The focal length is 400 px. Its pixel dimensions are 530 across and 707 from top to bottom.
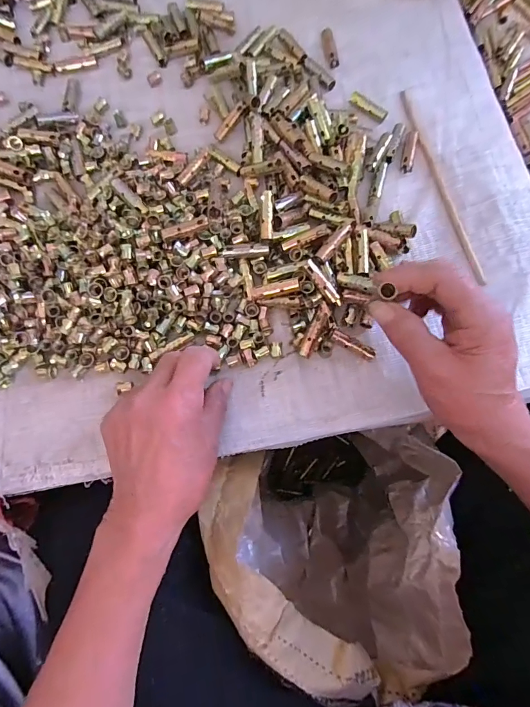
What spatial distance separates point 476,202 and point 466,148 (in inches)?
2.41

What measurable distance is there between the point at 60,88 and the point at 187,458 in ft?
1.342

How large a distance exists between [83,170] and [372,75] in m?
0.312

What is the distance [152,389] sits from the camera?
0.265m

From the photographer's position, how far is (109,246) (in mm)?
337

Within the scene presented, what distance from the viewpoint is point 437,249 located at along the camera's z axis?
1.198 ft

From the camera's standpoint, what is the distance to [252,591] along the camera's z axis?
30.5 cm

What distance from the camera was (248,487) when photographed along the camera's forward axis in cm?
34.0

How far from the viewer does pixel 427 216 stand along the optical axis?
378 mm

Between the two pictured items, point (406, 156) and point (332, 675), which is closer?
point (332, 675)

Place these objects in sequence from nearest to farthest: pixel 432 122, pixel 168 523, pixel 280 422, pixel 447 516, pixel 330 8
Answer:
pixel 168 523
pixel 280 422
pixel 447 516
pixel 432 122
pixel 330 8

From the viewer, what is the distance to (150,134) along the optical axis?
39.8 cm

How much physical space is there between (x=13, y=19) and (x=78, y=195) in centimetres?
24.8

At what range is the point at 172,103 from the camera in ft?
1.347

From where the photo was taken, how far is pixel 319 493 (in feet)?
1.799

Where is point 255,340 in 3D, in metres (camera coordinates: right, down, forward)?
(-0.008, -0.011, 0.335)

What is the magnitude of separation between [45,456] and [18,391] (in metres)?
0.061

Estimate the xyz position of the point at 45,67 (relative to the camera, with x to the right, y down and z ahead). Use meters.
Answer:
(-0.230, -0.299, 0.418)

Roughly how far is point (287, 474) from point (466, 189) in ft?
1.280

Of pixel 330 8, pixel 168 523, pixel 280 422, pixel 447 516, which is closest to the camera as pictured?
pixel 168 523

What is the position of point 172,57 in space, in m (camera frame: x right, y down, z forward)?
(-0.098, -0.313, 0.422)

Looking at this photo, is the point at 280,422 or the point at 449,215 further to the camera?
the point at 449,215

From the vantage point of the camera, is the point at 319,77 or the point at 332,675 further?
the point at 319,77
